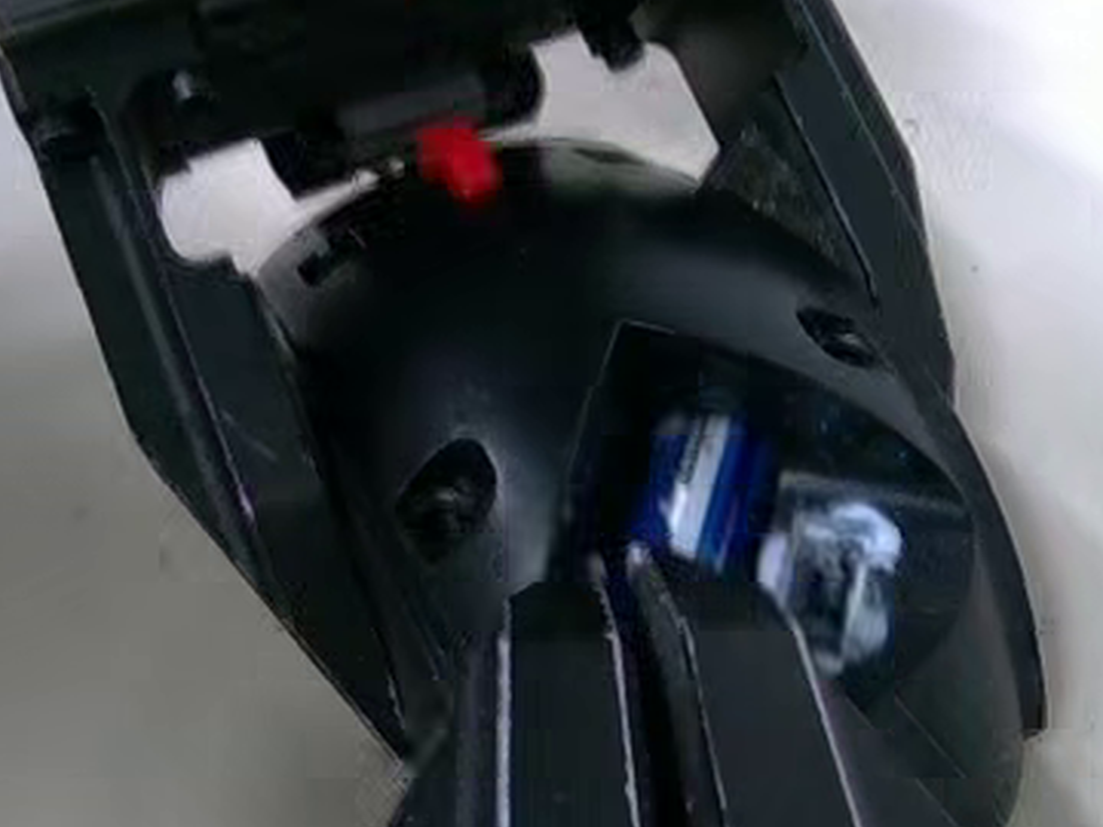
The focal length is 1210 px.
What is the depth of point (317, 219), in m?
0.147
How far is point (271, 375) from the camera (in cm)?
11.5
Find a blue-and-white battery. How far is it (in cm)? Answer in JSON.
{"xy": [703, 516], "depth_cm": 10.8}
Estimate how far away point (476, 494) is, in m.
0.111
